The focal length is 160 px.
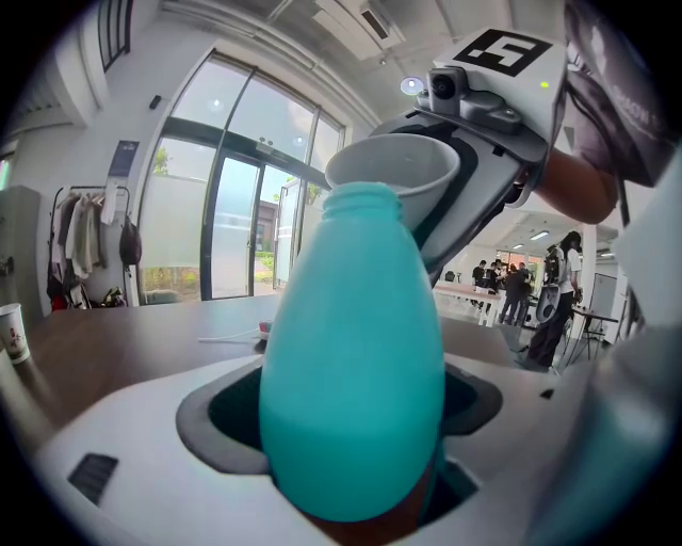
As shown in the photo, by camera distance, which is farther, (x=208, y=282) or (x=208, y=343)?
(x=208, y=282)

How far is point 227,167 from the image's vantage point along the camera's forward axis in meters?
1.84

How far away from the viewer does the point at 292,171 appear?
2609 millimetres

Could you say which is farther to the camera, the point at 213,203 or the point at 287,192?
the point at 287,192

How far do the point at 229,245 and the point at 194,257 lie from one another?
54.4cm

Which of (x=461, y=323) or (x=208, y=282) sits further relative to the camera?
(x=208, y=282)

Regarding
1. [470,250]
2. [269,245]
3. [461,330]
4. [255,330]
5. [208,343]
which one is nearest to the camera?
[208,343]

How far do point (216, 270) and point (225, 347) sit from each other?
246.1 cm

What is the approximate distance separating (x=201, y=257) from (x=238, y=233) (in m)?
0.66

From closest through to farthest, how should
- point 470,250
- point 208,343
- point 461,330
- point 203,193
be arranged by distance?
point 208,343 → point 461,330 → point 203,193 → point 470,250

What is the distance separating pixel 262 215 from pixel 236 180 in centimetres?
72.3

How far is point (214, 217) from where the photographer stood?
1.89 metres

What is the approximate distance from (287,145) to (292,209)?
1.25m

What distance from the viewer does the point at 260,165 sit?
7.196 ft

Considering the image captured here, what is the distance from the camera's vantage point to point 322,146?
9.969 ft

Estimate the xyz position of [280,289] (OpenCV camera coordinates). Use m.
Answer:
(-1.307, 0.323, 3.187)

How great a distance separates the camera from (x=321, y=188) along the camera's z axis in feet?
10.61

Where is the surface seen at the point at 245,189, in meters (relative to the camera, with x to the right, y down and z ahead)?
(-1.554, -1.341, 2.137)

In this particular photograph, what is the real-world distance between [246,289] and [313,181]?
2.44 metres

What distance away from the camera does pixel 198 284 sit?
1.85 m

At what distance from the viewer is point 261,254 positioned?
2.73m

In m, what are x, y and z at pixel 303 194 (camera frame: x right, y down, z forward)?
(-0.789, -1.537, 2.873)

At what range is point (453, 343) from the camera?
327mm
